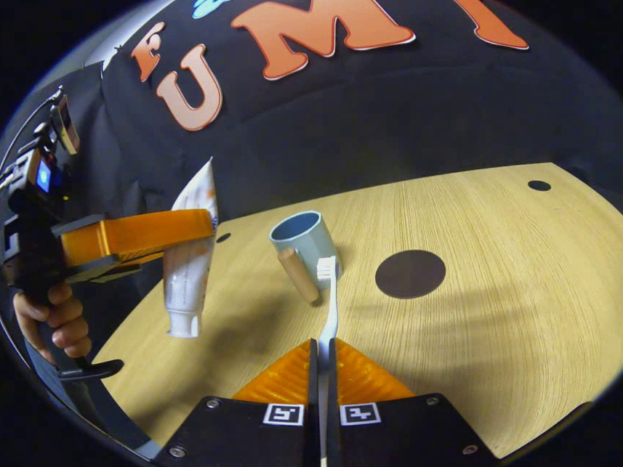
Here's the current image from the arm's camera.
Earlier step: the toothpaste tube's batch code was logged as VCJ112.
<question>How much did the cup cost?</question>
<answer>Can't tell from the photo.</answer>
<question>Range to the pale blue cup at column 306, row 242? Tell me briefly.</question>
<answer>Close to 30.0 centimetres.</answer>
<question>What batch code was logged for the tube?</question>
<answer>The logged batch code was VCJ112.</answer>
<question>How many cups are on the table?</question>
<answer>There is one cup on the table.</answer>
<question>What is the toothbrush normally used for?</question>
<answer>Cleaning teeth.</answer>
